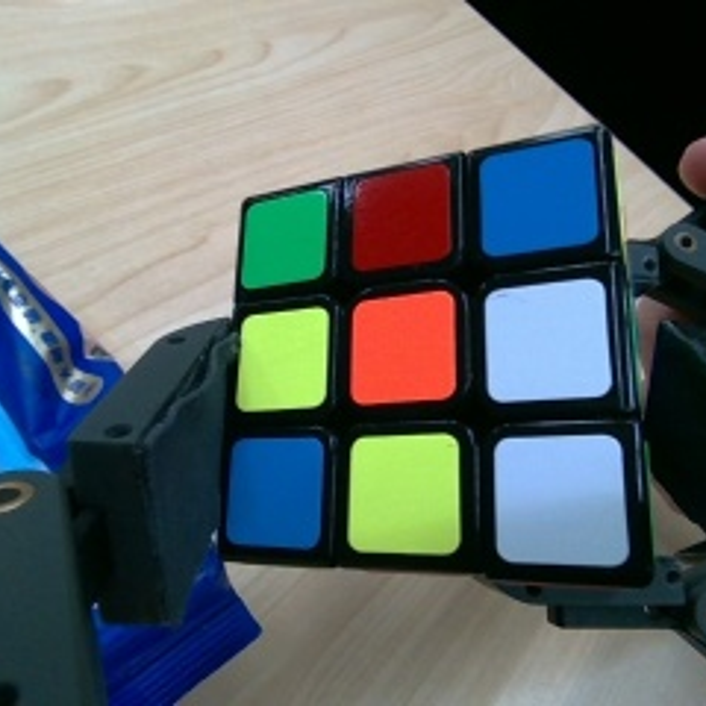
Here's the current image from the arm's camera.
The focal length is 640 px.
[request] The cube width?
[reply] 6.2 centimetres
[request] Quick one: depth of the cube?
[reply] 9.3 centimetres
